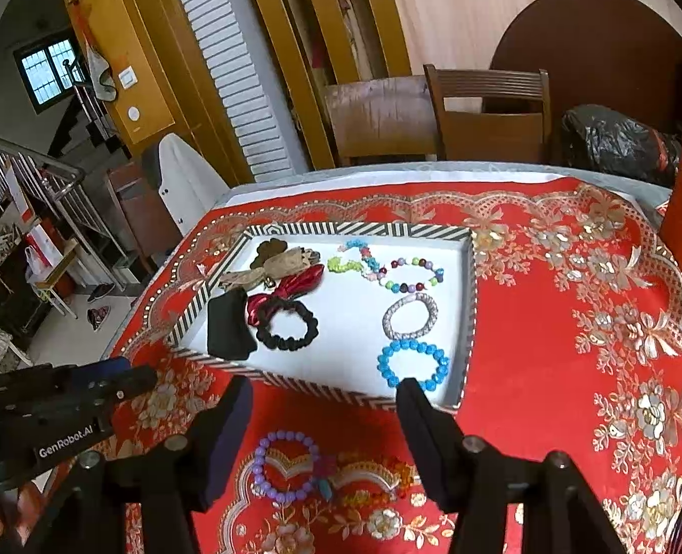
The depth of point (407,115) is 87.9cm.
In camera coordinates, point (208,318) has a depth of 34.4cm.
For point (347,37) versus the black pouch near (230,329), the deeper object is point (347,37).
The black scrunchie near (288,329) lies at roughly 34.7cm from the camera.
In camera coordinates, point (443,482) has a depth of 6.5cm.
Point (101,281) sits 212.8cm from the camera.
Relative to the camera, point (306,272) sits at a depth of 36.3cm.
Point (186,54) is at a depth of 82.6cm.
